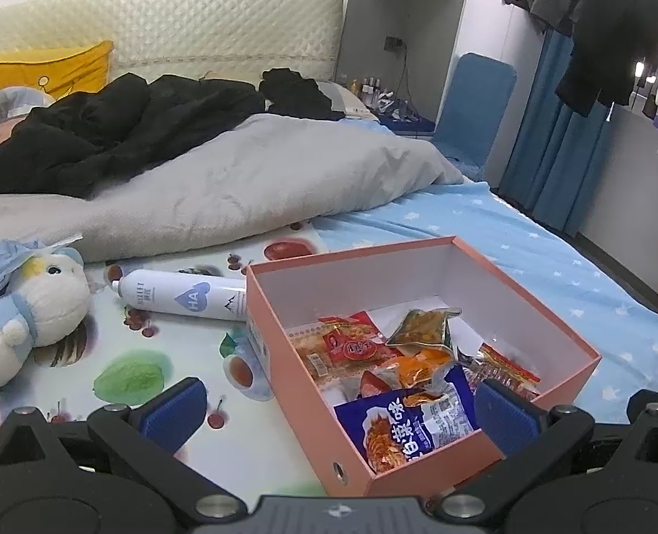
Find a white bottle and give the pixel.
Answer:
(178, 301)

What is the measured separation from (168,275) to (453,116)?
1.776 meters

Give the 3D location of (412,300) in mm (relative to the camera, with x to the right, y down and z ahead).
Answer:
(136, 54, 670)

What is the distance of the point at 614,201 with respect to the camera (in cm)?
200.3

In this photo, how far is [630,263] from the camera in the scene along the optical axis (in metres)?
1.980

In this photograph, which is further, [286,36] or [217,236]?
[286,36]

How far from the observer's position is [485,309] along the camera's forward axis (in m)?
0.598

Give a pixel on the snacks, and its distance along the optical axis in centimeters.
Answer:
[401, 365], 50.3 centimeters

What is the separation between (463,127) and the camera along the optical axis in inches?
73.99

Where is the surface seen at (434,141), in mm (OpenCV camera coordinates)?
(533, -648, 2019)

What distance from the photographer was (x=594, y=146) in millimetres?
1948

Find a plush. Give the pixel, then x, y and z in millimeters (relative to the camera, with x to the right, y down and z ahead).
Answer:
(17, 320), at (-375, 59, 396)

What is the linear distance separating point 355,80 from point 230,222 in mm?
1668

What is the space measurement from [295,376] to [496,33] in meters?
2.178

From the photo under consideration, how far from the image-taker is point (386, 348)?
56.1cm

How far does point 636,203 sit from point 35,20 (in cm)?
315.4

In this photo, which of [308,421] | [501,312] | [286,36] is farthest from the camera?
[286,36]

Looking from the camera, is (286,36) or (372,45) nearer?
(286,36)

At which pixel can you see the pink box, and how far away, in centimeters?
(515,295), 53.9 centimeters

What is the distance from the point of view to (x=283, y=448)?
0.420m

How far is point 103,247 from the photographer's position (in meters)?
0.611
